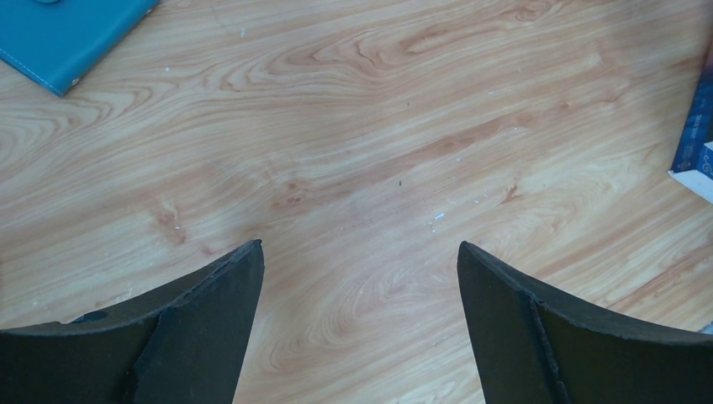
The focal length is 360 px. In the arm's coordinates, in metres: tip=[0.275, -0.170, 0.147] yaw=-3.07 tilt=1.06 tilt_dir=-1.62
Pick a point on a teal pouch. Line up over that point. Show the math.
Teal pouch: at (67, 34)
Going straight down, the gripper lands at: (322, 255)
Error right in the image: about -0.179 m
Error up in the image: about 0.144 m
Image right, in the arm's axes = (cos(yaw), sin(yaw)) = (cos(-3.07), sin(-3.07)) = (-0.997, -0.072)
Image up, in the arm's axes = (-sin(yaw), cos(yaw)) = (0.072, -0.997)
Move = error right * image right + error up * image up = -0.179 * (-0.997, -0.072) + 0.144 * (0.072, -0.997) = (0.189, -0.131) m
Goal = tip + move = (0.275, -0.170) + (0.189, -0.131) = (0.464, -0.301) m
Distance to move = sqrt(0.189^2 + (-0.131)^2) = 0.230 m
Lined up before the move (within 0.02 m)? 0.230 >= 0.02, so no
